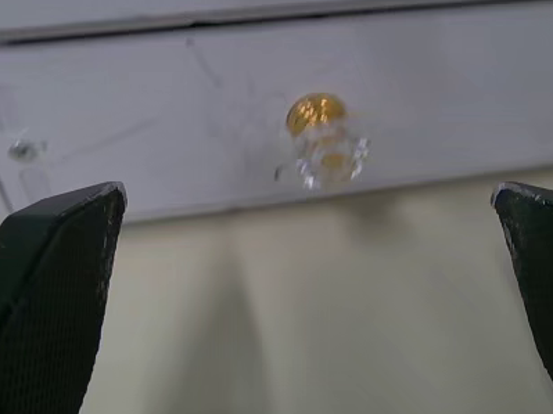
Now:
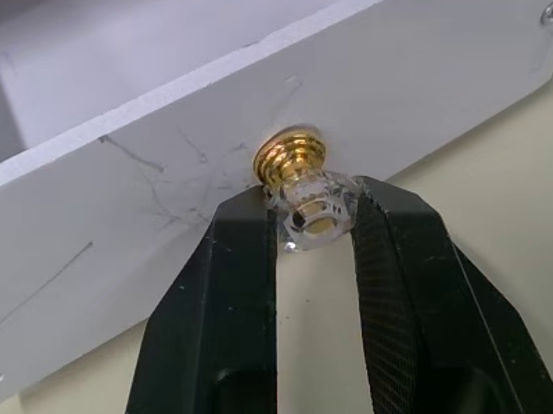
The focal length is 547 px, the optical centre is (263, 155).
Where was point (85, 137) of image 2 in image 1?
moved
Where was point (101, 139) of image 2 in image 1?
moved
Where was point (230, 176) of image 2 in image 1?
moved
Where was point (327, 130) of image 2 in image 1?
moved
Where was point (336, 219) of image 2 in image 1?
moved
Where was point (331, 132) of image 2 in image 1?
moved
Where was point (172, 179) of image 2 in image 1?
moved
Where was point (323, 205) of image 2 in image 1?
moved
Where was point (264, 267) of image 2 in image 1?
on the gripper
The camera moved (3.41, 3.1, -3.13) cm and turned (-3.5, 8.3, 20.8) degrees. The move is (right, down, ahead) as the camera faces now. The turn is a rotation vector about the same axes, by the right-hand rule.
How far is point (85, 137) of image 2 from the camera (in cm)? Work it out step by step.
Same point in image 1: it moved, so can't triangulate
Depth by eye ≈ 7.6 cm
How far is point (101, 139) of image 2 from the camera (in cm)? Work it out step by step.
Same point in image 1: it moved, so can't triangulate
Depth by eye ≈ 7.6 cm
